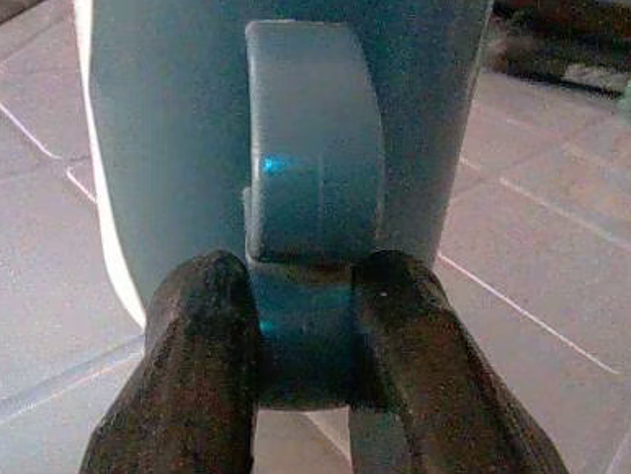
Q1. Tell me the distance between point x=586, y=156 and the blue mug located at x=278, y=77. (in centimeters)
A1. Best guess: 34.8 centimeters.

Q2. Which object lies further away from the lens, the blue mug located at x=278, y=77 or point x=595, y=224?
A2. Point x=595, y=224 is further.

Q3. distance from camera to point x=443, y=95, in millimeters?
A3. About 123 millimeters.

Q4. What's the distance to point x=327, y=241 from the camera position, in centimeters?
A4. I'd say 8.3 centimeters.

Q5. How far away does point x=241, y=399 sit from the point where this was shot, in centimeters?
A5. I'd say 6.8 centimeters.

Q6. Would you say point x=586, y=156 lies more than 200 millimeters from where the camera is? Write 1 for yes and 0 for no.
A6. 1

